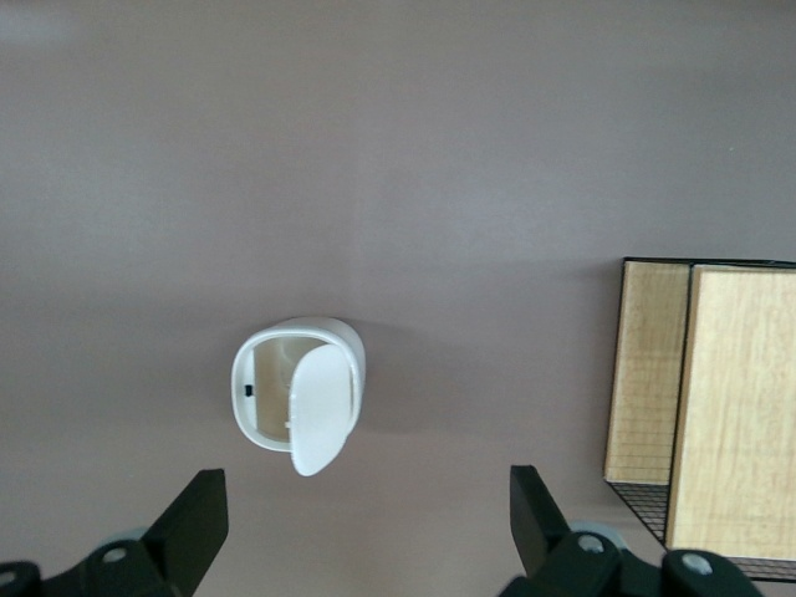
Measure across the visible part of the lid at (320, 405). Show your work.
Real size ≈ 11.4 cm
Edges: (320, 347), (320, 469)
Size in pixels = 469 - 347 = 122 px
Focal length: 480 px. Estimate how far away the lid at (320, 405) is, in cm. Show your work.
Distance from the camera = focal length × real size / size in pixels = 480 × 11.4 / 122 = 44.9 cm
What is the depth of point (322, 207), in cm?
60.9
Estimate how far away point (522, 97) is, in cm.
59.2
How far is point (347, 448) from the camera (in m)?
0.639
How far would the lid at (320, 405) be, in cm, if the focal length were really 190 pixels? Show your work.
Distance from the camera = focal length × real size / size in pixels = 190 × 11.4 / 122 = 17.8 cm
